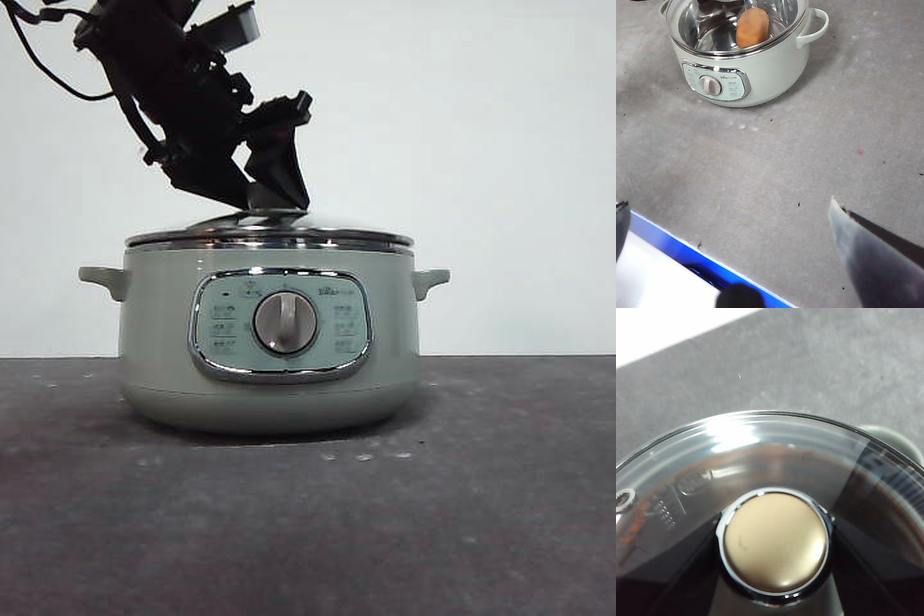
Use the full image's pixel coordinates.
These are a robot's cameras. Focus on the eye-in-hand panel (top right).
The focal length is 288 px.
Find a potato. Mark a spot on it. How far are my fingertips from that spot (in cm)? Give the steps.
Where the fingertips would meet: pixel (735, 208), depth ≈ 13.4 cm
Potato: pixel (752, 26), depth ≈ 50.8 cm
Ahead = object depth - fingertip depth = 50.8 - 13.4 = 37.4 cm
Right of the fingertips ≈ 3.0 cm
Down from the fingertips ≈ -24.6 cm
Distance = √(ahead² + right² + down²) = √(37.4² + 3.0² + (-24.6)²) = 44.9 cm
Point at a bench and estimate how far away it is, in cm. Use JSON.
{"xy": [782, 180], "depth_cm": 46.3}
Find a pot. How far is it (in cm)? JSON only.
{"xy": [744, 71], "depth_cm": 44.5}
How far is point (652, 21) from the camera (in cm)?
72.5
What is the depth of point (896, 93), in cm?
50.6
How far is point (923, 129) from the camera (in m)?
0.465
